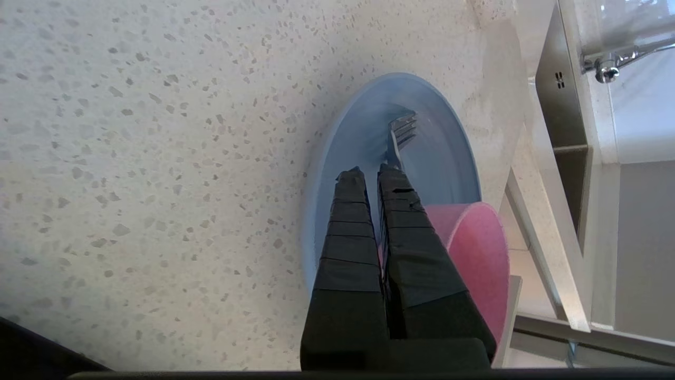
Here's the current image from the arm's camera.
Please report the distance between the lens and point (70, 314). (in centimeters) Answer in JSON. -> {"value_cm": 11.3}
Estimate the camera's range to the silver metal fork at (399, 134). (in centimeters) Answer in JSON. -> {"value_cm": 23.6}
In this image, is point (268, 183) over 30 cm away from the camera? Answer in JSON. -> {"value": false}
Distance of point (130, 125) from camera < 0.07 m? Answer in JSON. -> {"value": false}
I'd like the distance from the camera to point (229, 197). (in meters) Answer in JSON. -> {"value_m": 0.155}
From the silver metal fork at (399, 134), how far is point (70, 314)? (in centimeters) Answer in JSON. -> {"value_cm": 19.8}
